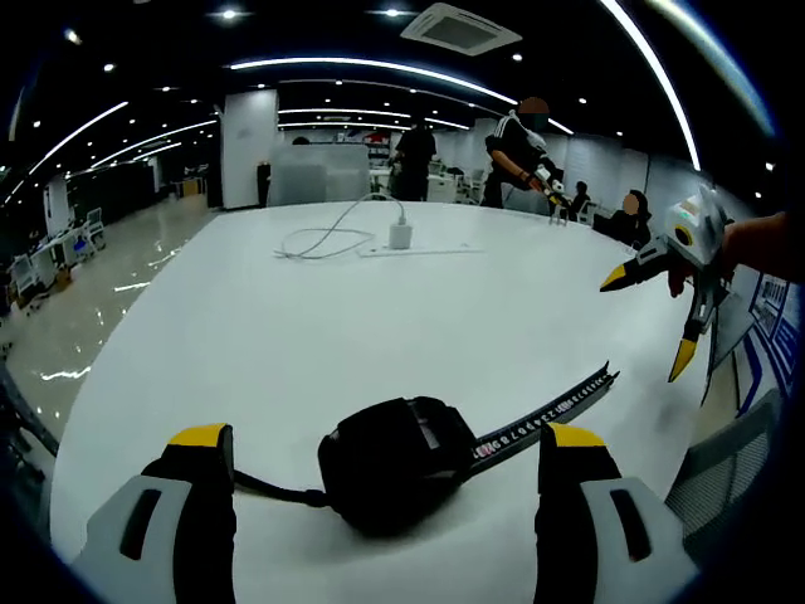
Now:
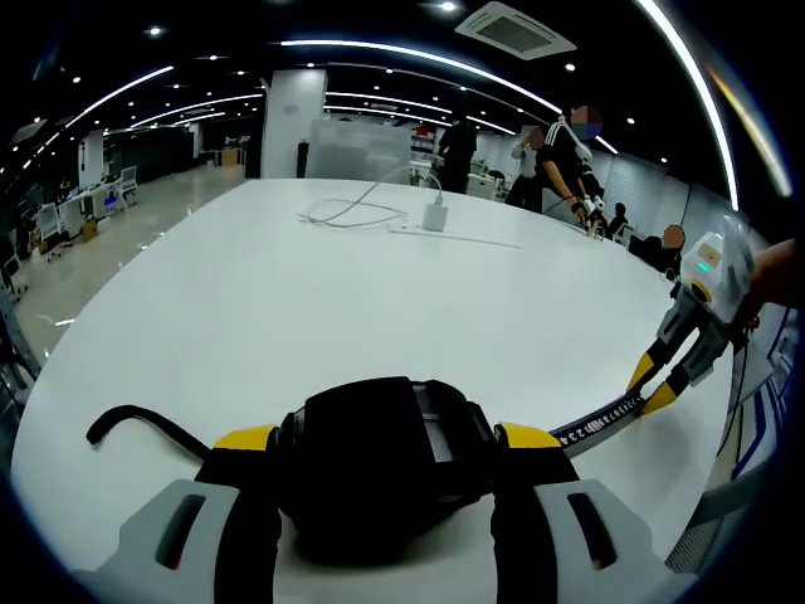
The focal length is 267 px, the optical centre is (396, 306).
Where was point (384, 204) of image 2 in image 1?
[351, 227]
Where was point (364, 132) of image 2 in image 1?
[321, 151]
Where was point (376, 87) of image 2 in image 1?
[327, 100]
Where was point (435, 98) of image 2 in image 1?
[386, 104]
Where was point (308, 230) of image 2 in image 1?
[285, 267]
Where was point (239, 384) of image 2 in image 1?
[262, 423]
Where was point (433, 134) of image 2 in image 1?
[387, 139]
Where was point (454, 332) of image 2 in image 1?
[433, 347]
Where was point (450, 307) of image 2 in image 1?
[426, 324]
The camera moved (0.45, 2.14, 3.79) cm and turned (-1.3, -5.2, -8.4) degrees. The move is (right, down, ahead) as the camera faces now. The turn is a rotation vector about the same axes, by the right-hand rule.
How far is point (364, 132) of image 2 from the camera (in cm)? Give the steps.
Match in image 1: (321, 151)
Lens distortion: too large to triangulate
Depth by eye: about 93.0 cm
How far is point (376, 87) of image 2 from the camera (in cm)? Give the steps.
Match in image 1: (327, 100)
Lens distortion: too large to triangulate
Depth by eye: about 425.5 cm
